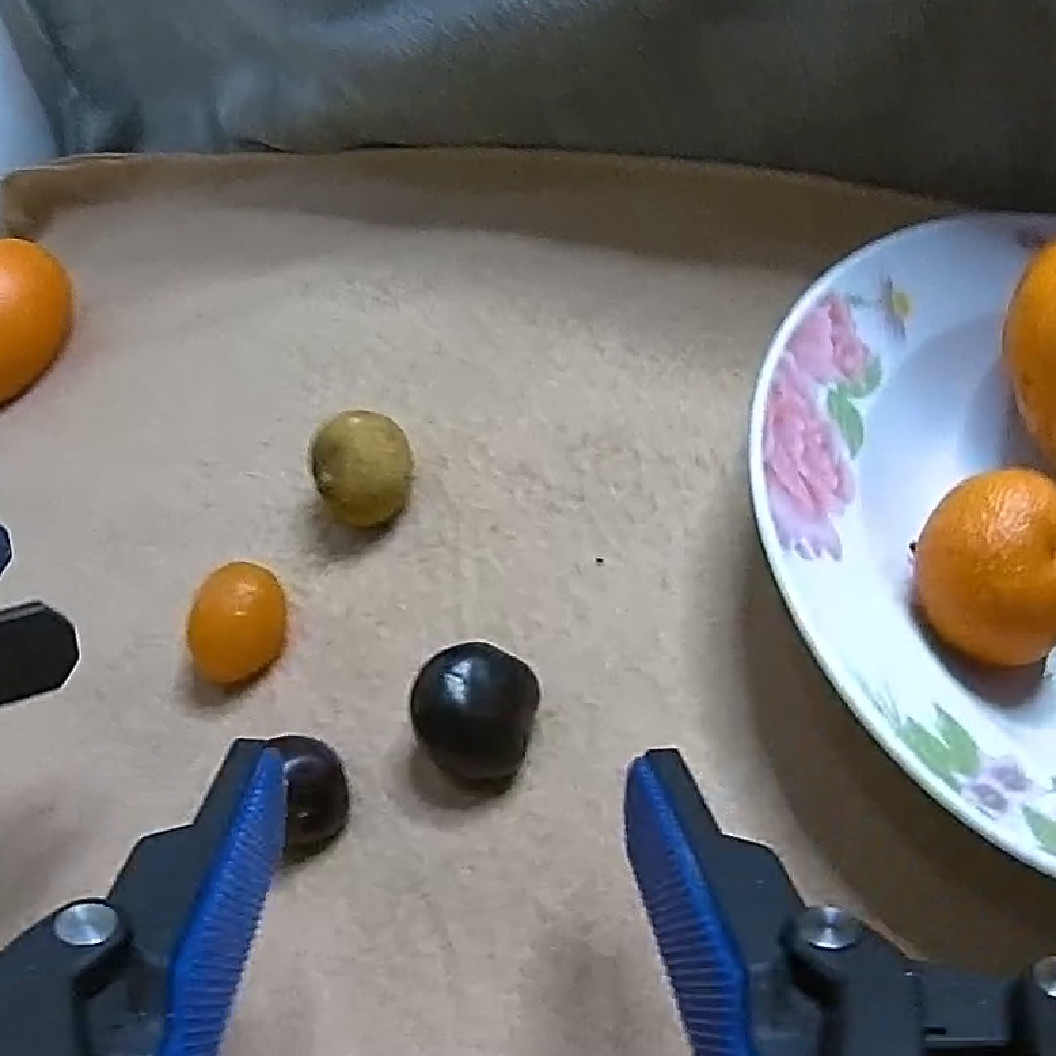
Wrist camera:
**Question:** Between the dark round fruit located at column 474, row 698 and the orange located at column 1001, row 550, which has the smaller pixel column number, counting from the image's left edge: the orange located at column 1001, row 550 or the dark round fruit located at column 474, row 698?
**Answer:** the dark round fruit

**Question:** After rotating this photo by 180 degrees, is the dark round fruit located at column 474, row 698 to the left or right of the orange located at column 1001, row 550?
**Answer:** right

